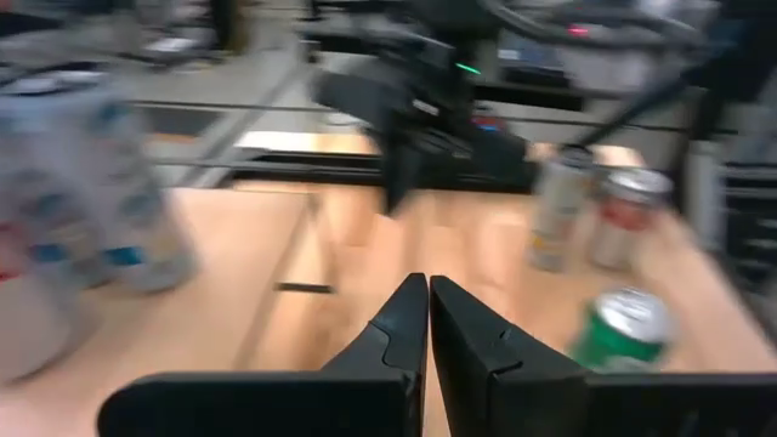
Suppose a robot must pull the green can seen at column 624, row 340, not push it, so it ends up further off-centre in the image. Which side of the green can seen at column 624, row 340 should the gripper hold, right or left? right
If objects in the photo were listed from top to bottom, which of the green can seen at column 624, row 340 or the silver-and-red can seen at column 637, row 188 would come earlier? the silver-and-red can
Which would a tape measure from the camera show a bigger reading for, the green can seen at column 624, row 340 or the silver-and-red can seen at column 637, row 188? the silver-and-red can
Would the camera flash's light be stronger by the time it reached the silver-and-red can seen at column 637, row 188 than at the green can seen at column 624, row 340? no
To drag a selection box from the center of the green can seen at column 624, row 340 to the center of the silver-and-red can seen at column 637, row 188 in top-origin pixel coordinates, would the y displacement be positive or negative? negative
